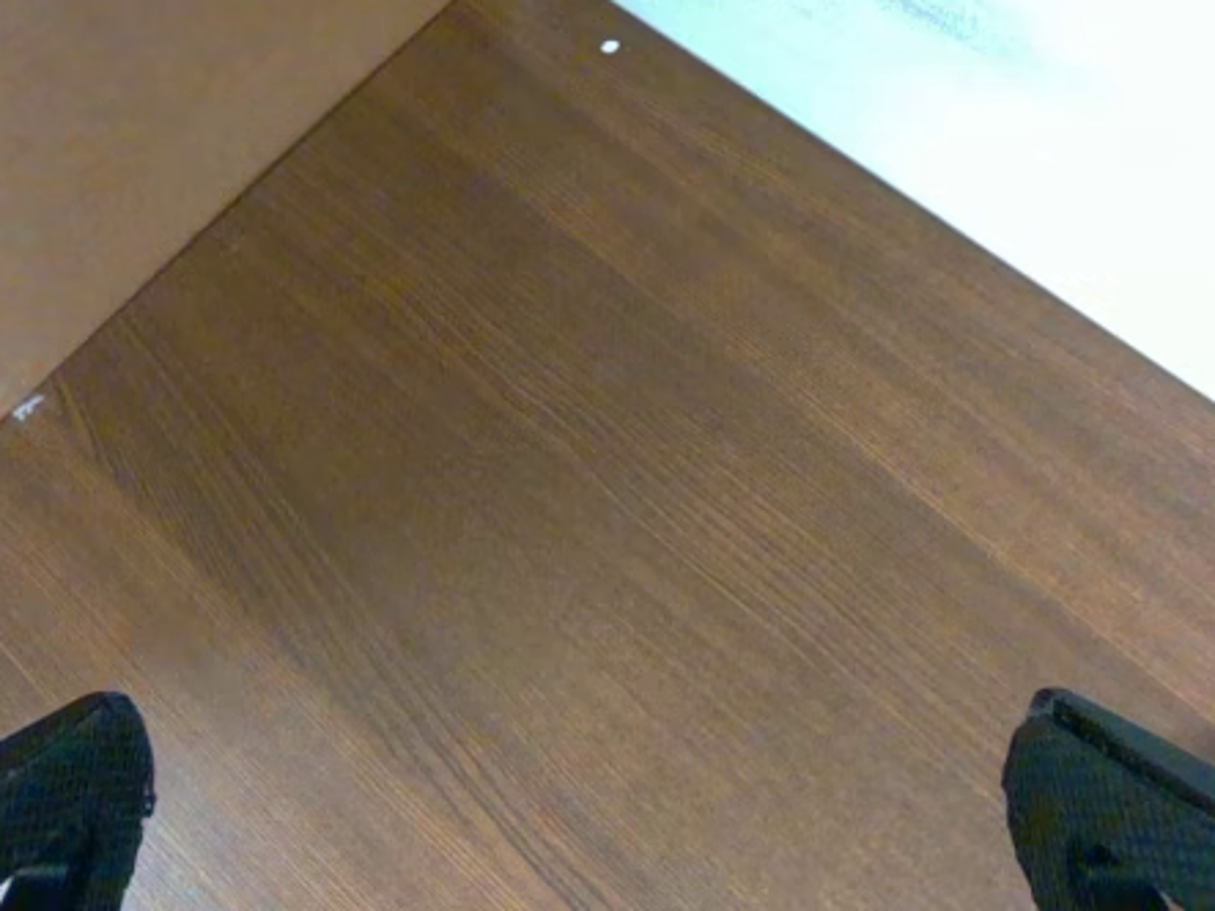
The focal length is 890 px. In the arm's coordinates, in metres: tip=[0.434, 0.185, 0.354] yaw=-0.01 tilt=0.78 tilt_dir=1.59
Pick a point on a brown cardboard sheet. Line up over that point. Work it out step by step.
Brown cardboard sheet: pixel (9, 91)
Going straight down, the gripper lands at: (610, 724)
Gap right in the image ≈ -0.268 m
Gap up in the image ≈ 0.261 m
Image right, in the arm's axes = (cos(yaw), sin(yaw)) = (cos(-0.01), sin(-0.01)) = (1.000, -0.010)
Image up, in the arm's axes = (-sin(yaw), cos(yaw)) = (0.010, 1.000)
Move = gap right * image right + gap up * image up = -0.268 * (1.000, -0.010) + 0.261 * (0.010, 1.000) = (-0.265, 0.264) m
New position = tip + move = (0.434, 0.185) + (-0.265, 0.264) = (0.169, 0.449) m
Distance to move = sqrt((-0.265)^2 + 0.264^2) = 0.374 m
Already lined up (within 0.02 m)? 0.374 >= 0.02, so no
